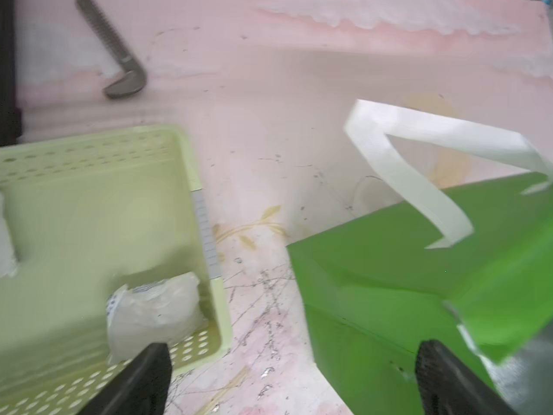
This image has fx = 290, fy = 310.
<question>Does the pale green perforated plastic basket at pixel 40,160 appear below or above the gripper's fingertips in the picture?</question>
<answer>above</answer>
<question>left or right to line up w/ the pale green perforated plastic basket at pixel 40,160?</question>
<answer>left</answer>
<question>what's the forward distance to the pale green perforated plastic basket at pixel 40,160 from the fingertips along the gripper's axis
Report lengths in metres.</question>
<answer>0.205 m</answer>
